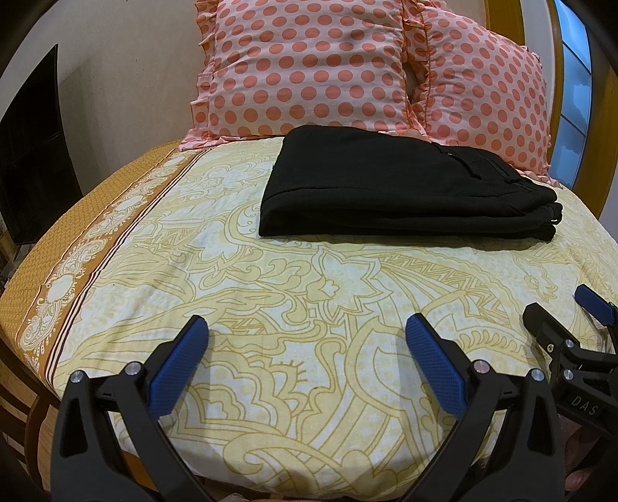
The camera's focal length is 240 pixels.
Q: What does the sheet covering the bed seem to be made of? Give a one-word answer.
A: Fabric
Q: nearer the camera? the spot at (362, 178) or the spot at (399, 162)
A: spot at (362, 178)
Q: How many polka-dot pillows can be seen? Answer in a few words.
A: Two pillows
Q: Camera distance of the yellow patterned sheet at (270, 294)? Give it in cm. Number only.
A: 13.3
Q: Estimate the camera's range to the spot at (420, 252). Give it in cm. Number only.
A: 15.7
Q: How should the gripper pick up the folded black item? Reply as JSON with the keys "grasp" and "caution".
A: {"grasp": "pinch several layers together at one edge and lift slowly", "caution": "it is soft and may unfold, so keep it level and avoid catching the sheet underneath"}
